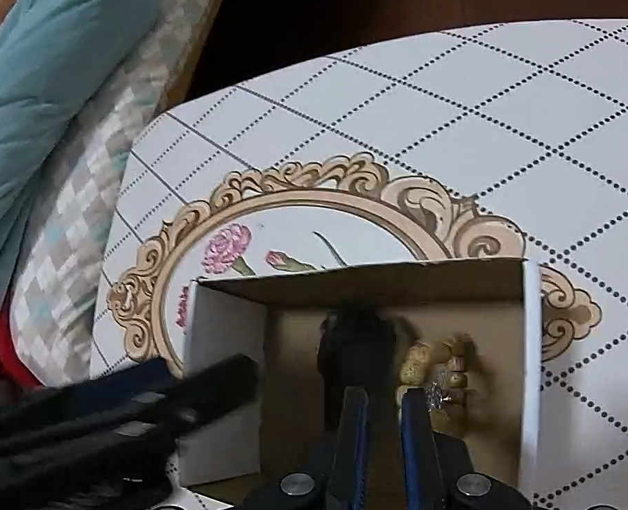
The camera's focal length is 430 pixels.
How far away from the viewer does the spot at pixel [109, 243] sit? Answer in cm. A rough figure will do.

The scene depth at the spot at pixel [109, 243] is 42 cm.

Report the depth value at the spot at pixel [565, 288]. Answer in cm. A rough figure will do.

The camera is separated from the spot at pixel [565, 288] by 20 cm.

Between the spot at pixel [378, 44] and the spot at pixel [177, 342], how far is it? Answer in cm. A rough figure will do.

The distance of the spot at pixel [177, 342] from the spot at pixel [378, 44] is about 29 cm.

From the camera's point of view, how much farther is the spot at pixel [246, 411] than the spot at pixel [553, 341]? Answer in cm. A rough figure will do.

The spot at pixel [246, 411] is farther from the camera than the spot at pixel [553, 341] by 6 cm.

how far away is the spot at pixel [177, 342] from the camera in this shot
Answer in cm. A rough figure will do.

From where the picture was taken, the spot at pixel [177, 342] is about 33 cm away.

How much is the distance from the spot at pixel [565, 288] to the spot at pixel [553, 341]? Answer in cm. A rough figure will do.

The 3D distance between the spot at pixel [565, 288] and the spot at pixel [553, 341] comes to 3 cm.

Can you estimate how far the spot at pixel [418, 73] is from the spot at pixel [109, 243]? Answer in cm. A rough figure will do.

The segment joining the spot at pixel [109, 243] and the spot at pixel [418, 73] has a length of 34 cm.

